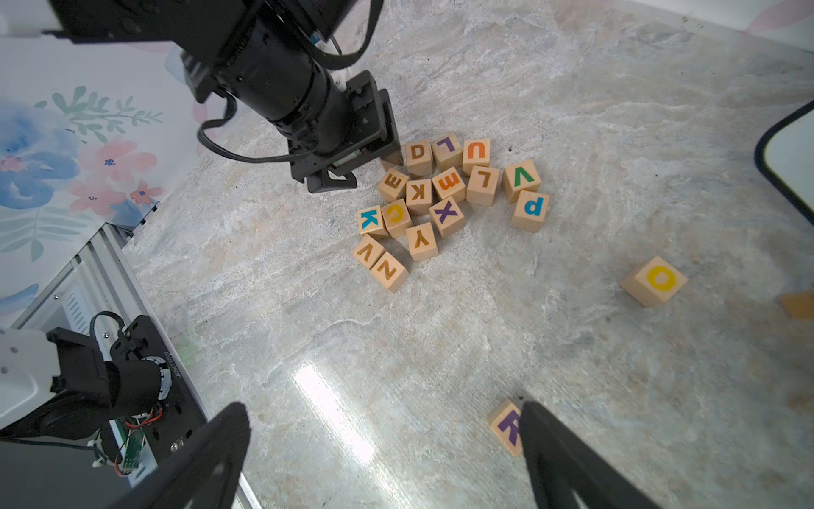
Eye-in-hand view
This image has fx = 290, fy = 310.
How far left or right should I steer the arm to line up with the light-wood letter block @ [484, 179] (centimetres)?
10.4 centimetres to the right

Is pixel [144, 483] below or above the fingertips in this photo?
below

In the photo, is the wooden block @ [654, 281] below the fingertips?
no

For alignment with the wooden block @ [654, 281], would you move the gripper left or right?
right

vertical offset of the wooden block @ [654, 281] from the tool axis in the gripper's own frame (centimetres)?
4.5 centimetres down

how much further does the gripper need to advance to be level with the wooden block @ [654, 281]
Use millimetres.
approx. 155 millimetres

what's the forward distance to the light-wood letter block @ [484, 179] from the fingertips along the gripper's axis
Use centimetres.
approx. 25.9 centimetres

